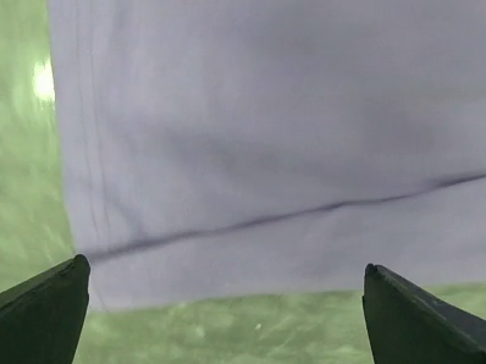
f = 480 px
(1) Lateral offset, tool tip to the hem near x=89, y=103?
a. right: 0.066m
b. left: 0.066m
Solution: b. left: 0.066m
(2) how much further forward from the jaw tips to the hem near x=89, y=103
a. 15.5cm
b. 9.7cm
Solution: b. 9.7cm
